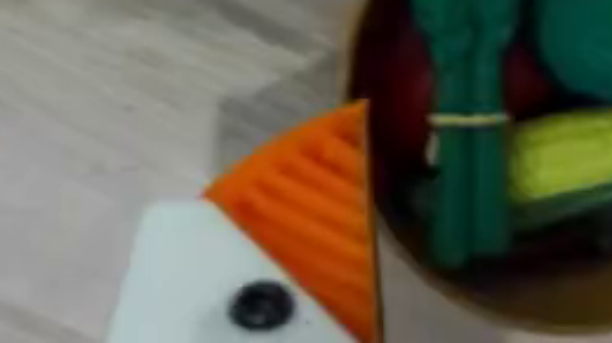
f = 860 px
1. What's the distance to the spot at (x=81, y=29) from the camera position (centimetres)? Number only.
32.7
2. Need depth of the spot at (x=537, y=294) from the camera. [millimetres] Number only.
277
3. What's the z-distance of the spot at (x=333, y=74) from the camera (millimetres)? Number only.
332
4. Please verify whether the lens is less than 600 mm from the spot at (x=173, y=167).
Yes
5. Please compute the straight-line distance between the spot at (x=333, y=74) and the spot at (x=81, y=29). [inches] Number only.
3.8
